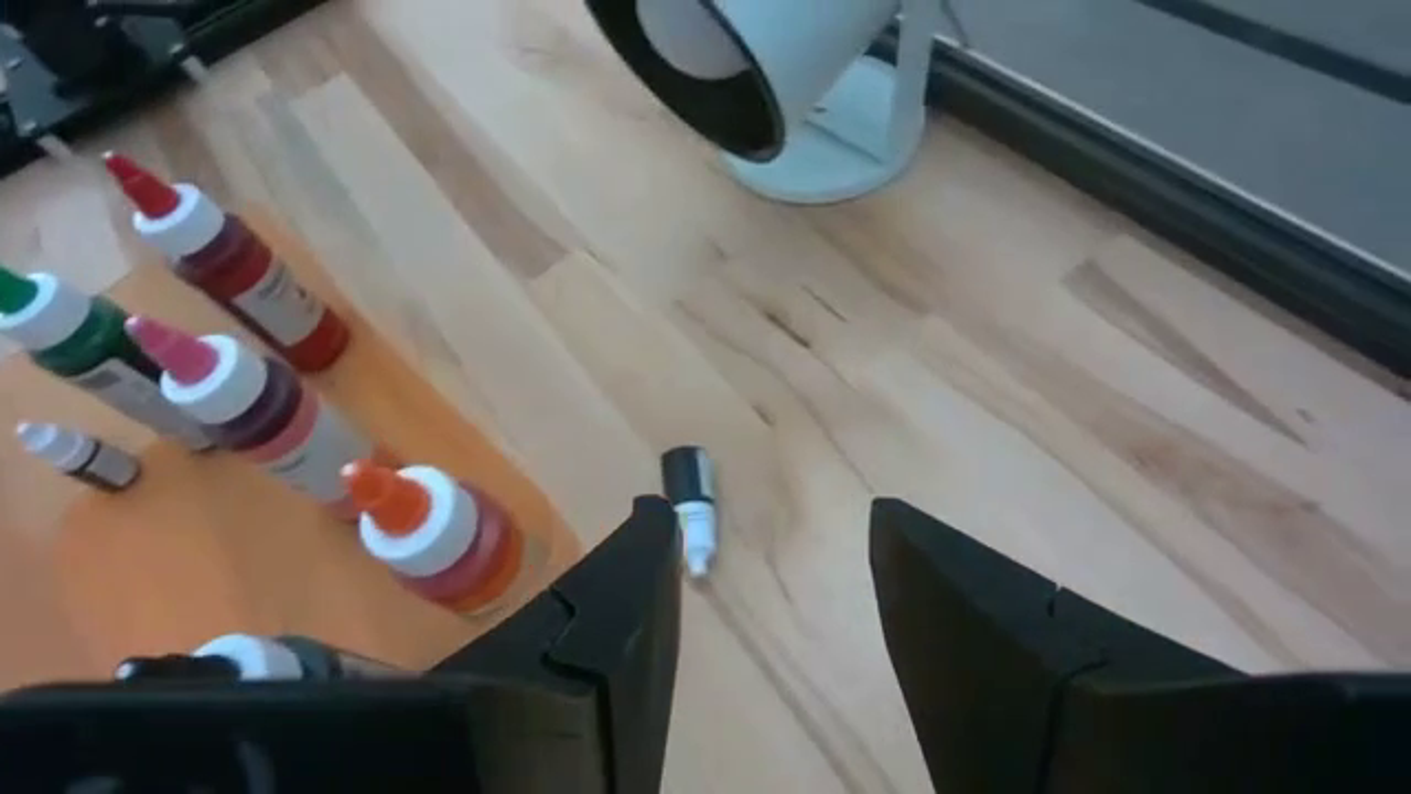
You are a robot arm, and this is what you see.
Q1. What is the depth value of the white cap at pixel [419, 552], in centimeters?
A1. It's roughly 18.7 cm from the lens.

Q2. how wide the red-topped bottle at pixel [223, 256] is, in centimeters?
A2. 3.0 cm or so.

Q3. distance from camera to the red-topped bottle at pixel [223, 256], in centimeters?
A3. It's about 29.1 cm away.

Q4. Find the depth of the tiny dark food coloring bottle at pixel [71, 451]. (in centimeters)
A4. Depth: 31.6 cm.

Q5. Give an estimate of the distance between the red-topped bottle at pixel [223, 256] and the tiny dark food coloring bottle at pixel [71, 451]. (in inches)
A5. ~4.7 in

